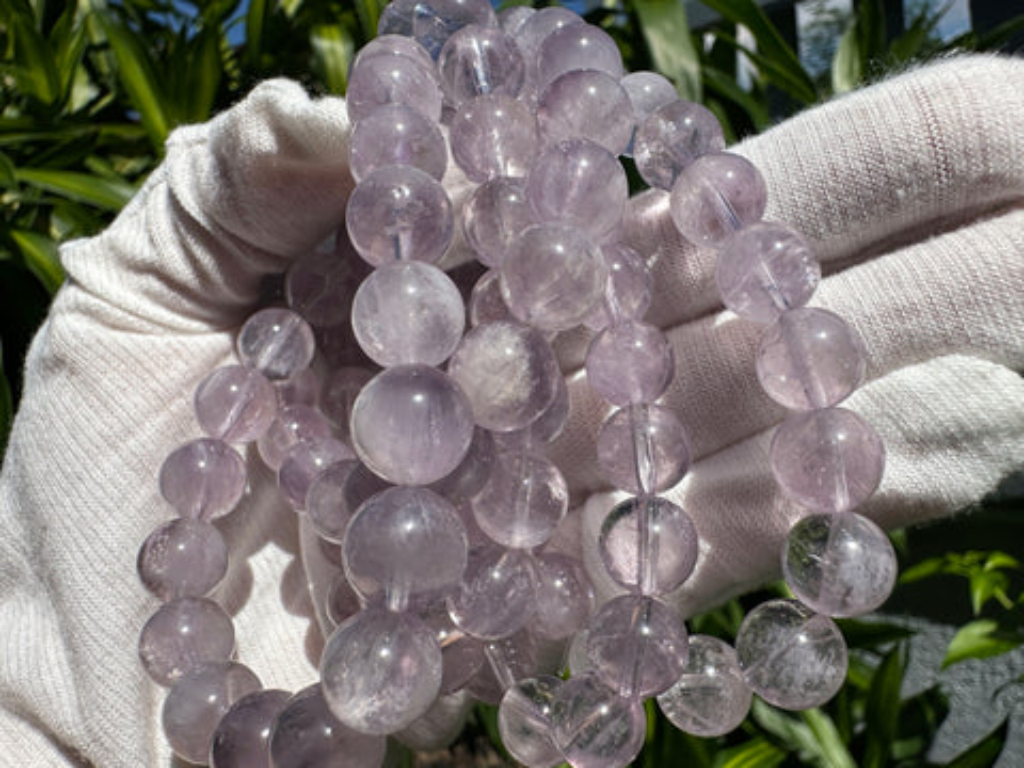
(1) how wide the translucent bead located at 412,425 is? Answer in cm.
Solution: 1.4 centimetres
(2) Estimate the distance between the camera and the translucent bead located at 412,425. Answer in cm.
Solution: 15.1 centimetres
